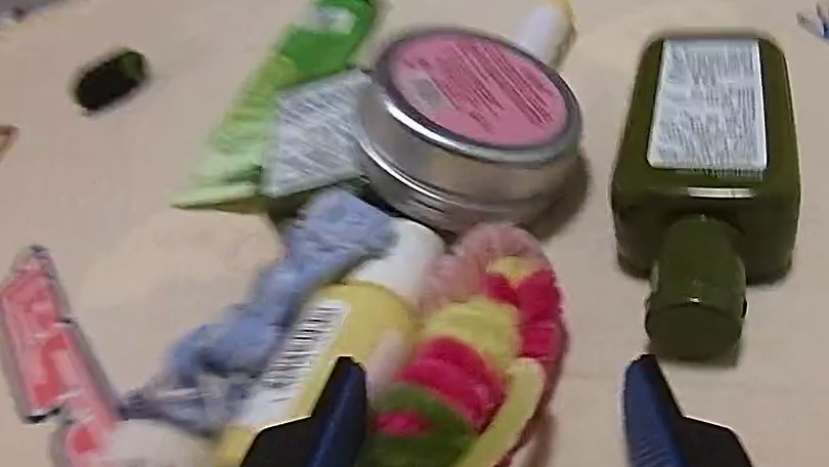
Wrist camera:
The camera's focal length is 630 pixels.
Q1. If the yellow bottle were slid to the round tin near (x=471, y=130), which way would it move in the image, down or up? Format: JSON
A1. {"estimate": "up"}

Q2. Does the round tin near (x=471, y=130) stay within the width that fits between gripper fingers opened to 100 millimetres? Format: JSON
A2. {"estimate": true}

